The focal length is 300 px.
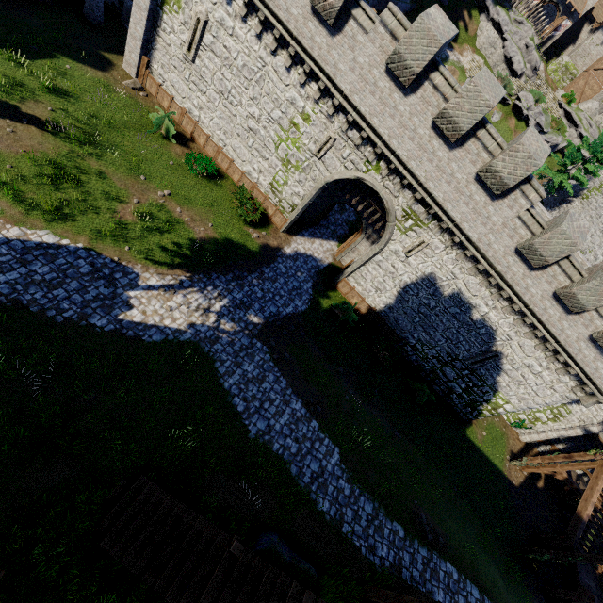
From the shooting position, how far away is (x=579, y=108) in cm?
3825

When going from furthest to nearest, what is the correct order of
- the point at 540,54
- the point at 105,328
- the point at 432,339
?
1. the point at 540,54
2. the point at 432,339
3. the point at 105,328

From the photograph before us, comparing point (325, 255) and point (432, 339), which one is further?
point (325, 255)

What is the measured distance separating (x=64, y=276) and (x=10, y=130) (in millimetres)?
7168

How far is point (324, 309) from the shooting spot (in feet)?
62.7

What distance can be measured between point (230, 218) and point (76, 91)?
959 cm

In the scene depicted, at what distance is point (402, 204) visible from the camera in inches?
629

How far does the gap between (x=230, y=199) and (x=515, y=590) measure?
1065 inches

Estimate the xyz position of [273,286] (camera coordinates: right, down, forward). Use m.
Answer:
(-1.61, -0.84, 17.44)

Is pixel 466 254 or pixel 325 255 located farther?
pixel 325 255

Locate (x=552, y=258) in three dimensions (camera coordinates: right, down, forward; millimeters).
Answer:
(11230, -1917, 13484)

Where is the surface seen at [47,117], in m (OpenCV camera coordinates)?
(-11.69, -8.48, 13.88)

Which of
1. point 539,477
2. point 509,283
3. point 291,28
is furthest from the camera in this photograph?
point 539,477

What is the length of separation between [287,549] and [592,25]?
2612 inches

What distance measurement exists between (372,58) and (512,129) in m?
33.7

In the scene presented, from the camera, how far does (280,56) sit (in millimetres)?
14664

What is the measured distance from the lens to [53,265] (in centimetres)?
1138

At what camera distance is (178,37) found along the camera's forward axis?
53.4ft

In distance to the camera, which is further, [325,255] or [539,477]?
[539,477]

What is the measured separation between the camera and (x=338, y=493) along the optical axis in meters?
12.4

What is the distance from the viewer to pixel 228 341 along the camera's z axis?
1413 cm

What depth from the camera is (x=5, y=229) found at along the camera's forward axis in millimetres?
11000

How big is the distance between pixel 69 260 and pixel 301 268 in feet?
39.3
